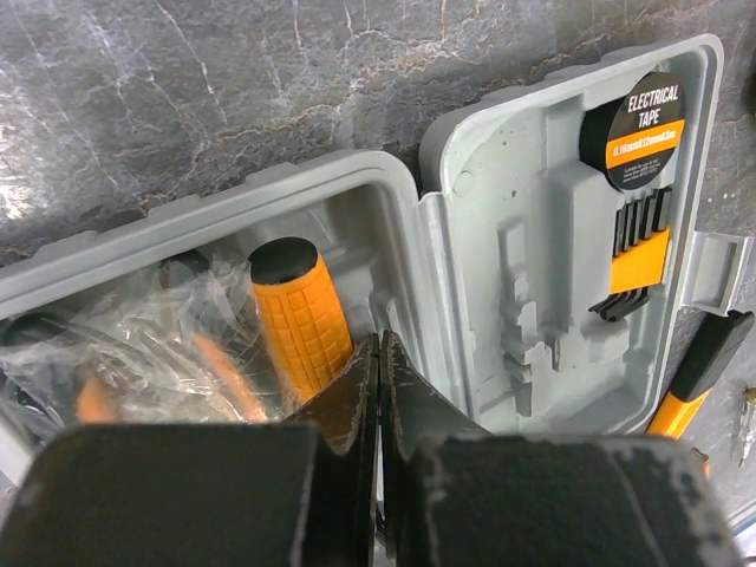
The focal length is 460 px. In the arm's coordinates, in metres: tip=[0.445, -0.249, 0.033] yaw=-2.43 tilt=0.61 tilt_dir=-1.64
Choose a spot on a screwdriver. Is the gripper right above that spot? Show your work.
Screwdriver: pixel (717, 339)
Where the gripper would land: (351, 315)
Error right in the picture ≈ 0.242 m
Error up in the picture ≈ -0.074 m
Picture right, in the arm's axes = (cos(yaw), sin(yaw)) = (cos(-2.43), sin(-2.43)) = (-0.757, -0.653)
Picture up, in the arm's axes = (-sin(yaw), cos(yaw)) = (0.653, -0.757)
Move = error right × picture right + error up × picture up = 0.242 × (-0.757, -0.653) + (-0.074) × (0.653, -0.757) = (-0.232, -0.102) m
New position = tip + move = (0.445, -0.249) + (-0.232, -0.102) = (0.213, -0.351) m
Distance to move = √((-0.232)² + (-0.102)²) = 0.253 m
Lined up (within 0.02 m)? 0.253 ≥ 0.02, so no
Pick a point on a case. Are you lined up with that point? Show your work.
Case: pixel (487, 268)
Where the gripper would land: (351, 315)
Error right in the picture ≈ 0.060 m
Error up in the picture ≈ 0.007 m
Picture right, in the arm's axes = (cos(yaw), sin(yaw)) = (cos(-2.43), sin(-2.43)) = (-0.757, -0.653)
Picture up, in the arm's axes = (-sin(yaw), cos(yaw)) = (0.653, -0.757)
Move = error right × picture right + error up × picture up = 0.060 × (-0.757, -0.653) + 0.007 × (0.653, -0.757) = (-0.041, -0.044) m
New position = tip + move = (0.445, -0.249) + (-0.041, -0.044) = (0.404, -0.293) m
Distance to move = √((-0.041)² + (-0.044)²) = 0.060 m
Lined up (within 0.02 m)? 0.060 ≥ 0.02, so no
